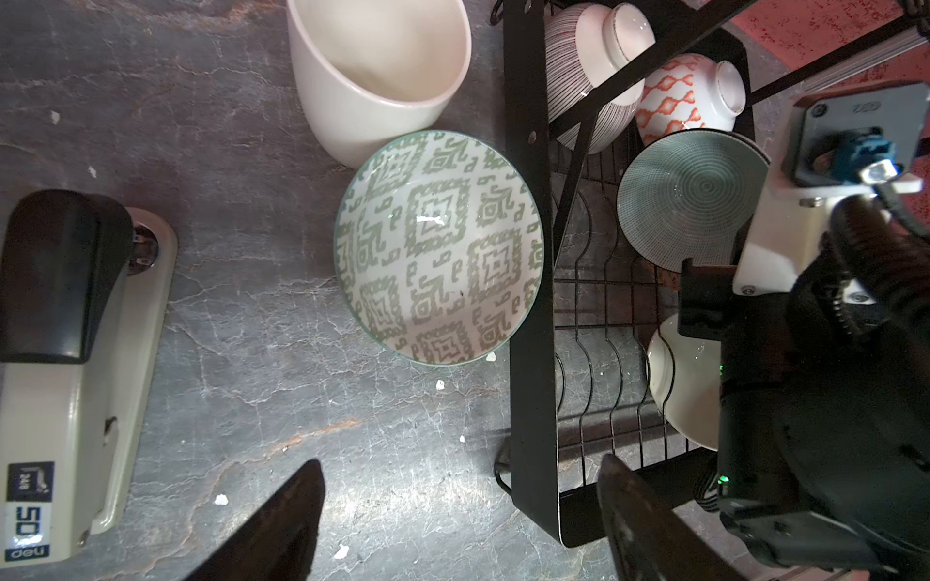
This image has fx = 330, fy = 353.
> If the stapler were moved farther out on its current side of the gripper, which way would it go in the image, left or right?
left
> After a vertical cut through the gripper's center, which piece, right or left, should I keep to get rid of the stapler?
right
